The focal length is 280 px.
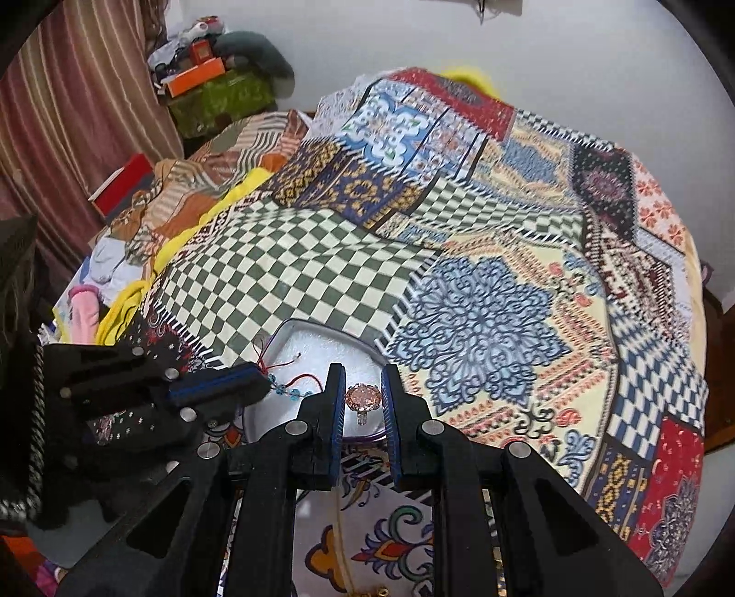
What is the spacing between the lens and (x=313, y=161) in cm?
34.7

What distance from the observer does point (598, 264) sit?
0.22 metres

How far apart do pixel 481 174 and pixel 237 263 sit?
342mm

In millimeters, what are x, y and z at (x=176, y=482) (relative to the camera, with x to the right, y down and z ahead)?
(-47, 46, 51)

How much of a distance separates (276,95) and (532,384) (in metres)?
1.79

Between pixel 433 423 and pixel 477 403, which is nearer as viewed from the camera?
pixel 433 423

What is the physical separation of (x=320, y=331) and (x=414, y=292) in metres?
0.08

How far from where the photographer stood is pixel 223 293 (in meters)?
0.24

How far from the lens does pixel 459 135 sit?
0.37 m

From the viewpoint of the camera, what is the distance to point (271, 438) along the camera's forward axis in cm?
7.3

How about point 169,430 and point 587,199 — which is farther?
point 587,199

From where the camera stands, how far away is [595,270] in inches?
8.17

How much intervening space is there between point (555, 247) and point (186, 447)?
30.9 centimetres

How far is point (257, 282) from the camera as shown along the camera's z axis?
235 mm

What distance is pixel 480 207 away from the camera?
1.061ft

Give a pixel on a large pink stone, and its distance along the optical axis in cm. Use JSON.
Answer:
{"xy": [363, 397], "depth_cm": 12.4}

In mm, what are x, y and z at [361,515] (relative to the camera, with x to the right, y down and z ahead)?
(2, 113, 121)

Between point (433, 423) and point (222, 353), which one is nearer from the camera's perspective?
point (433, 423)
